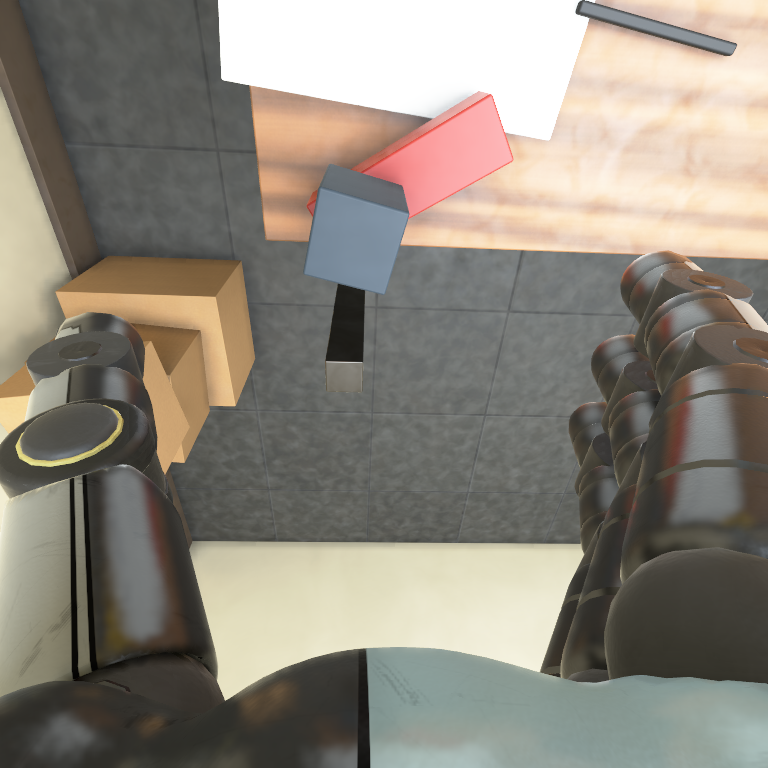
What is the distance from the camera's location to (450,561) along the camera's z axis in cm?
189.6

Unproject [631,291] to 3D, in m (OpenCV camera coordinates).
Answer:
(0.078, -0.029, 0.138)

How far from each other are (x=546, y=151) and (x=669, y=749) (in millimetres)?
432

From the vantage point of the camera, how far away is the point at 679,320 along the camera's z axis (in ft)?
0.339

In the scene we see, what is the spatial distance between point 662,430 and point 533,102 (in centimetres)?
37.5

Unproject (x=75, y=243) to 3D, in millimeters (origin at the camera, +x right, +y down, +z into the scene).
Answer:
(-770, -351, 1100)

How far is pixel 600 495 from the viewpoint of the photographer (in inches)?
5.40

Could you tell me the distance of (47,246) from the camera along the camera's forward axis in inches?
40.61

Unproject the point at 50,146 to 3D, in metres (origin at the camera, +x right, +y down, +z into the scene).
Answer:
(-0.761, -0.542, 1.006)

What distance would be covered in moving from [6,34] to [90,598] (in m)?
1.300

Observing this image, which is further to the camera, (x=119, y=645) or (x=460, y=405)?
(x=460, y=405)

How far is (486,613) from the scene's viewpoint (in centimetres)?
171.7

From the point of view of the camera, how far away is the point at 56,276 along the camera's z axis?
1064mm

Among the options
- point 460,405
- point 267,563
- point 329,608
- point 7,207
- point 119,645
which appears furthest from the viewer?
point 267,563

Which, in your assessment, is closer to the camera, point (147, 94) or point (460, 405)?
point (147, 94)

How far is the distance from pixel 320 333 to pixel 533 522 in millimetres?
1257

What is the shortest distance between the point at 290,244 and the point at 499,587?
1541 mm

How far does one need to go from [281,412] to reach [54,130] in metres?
0.946

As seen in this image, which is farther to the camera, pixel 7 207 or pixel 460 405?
pixel 460 405

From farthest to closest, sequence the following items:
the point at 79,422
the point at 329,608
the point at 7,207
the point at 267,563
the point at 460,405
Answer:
the point at 267,563
the point at 329,608
the point at 460,405
the point at 7,207
the point at 79,422

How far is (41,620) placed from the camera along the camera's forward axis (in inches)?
2.46

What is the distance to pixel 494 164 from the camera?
341 mm

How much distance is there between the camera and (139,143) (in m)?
1.057
